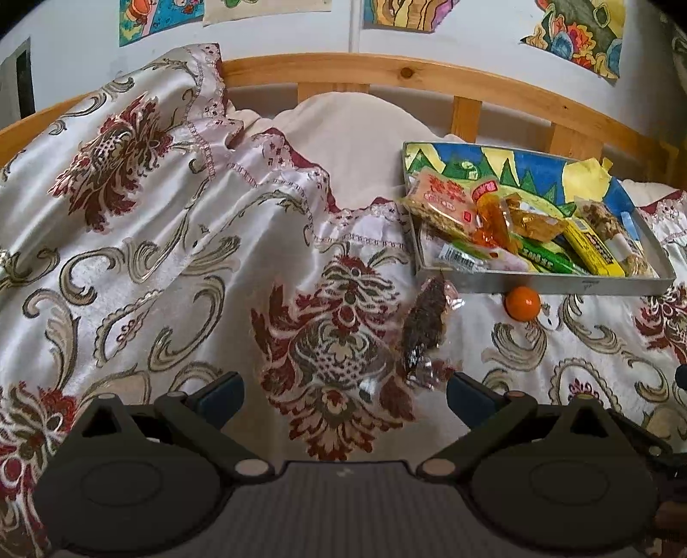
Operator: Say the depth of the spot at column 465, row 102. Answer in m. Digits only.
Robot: 0.418
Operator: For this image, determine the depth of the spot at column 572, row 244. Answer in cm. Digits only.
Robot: 29.2
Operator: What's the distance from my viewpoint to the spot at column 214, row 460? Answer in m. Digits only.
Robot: 0.061
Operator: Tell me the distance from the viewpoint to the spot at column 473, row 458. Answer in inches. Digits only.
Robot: 2.5
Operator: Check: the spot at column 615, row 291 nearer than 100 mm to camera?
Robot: No
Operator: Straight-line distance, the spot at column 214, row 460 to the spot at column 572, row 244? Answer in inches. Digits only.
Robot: 15.0
